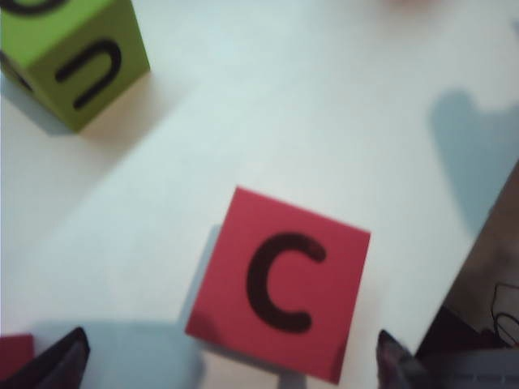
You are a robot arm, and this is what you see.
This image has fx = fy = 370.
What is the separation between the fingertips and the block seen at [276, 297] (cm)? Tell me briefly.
2.7 centimeters away.
